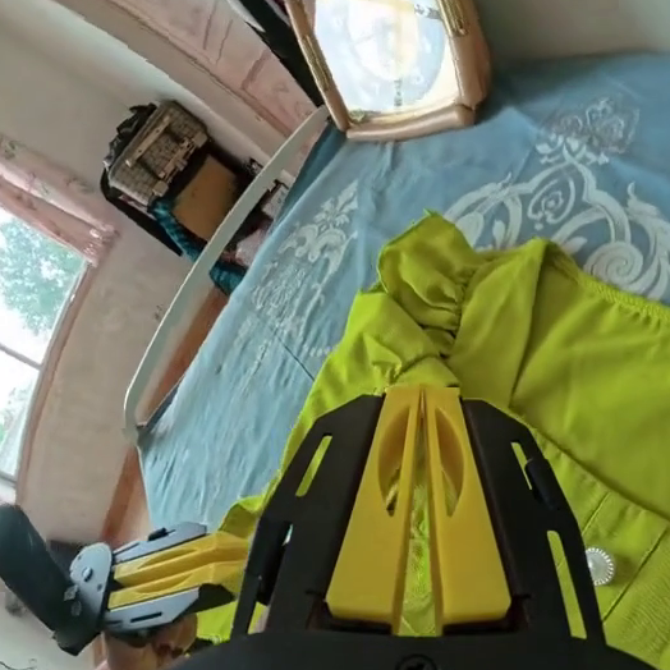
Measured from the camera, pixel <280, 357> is 48.9 cm away.
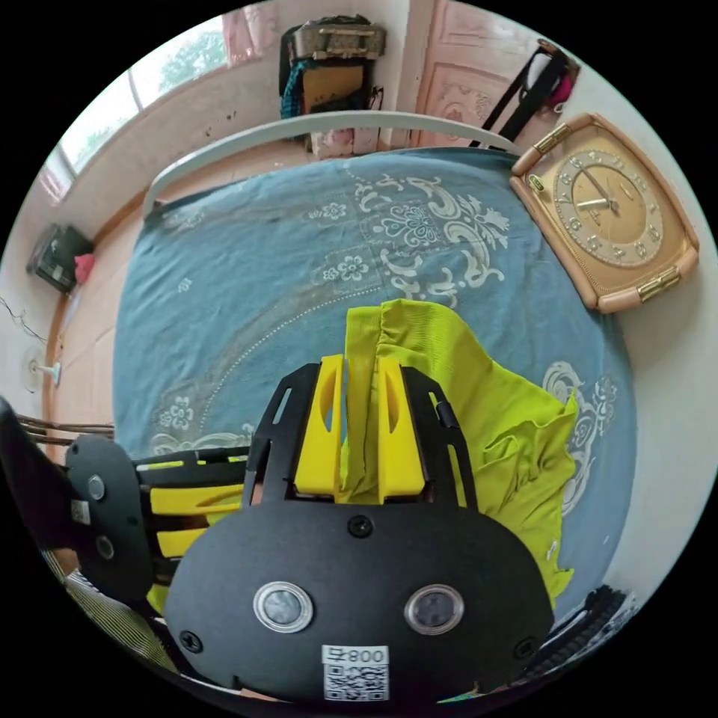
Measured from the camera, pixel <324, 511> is 4.7 cm away.
